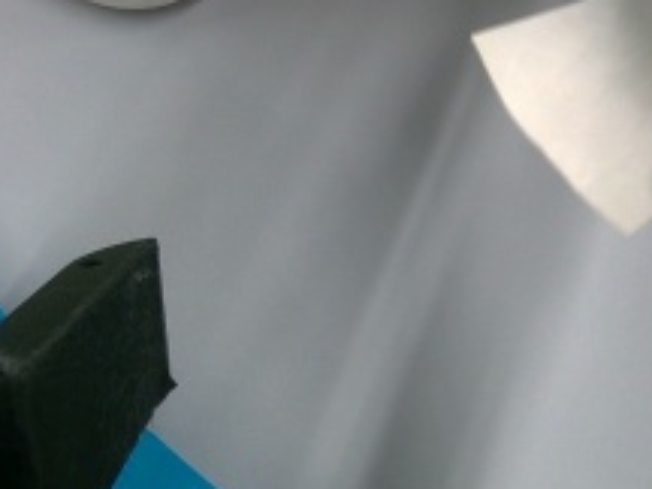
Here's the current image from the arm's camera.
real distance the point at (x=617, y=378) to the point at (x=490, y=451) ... 4.2 cm
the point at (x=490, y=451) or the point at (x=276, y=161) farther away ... the point at (x=276, y=161)
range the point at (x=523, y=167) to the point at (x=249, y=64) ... 9.2 cm
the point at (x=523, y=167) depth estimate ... 19.9 cm
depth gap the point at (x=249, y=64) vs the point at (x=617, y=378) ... 3.0 cm
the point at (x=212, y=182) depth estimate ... 19.0 cm
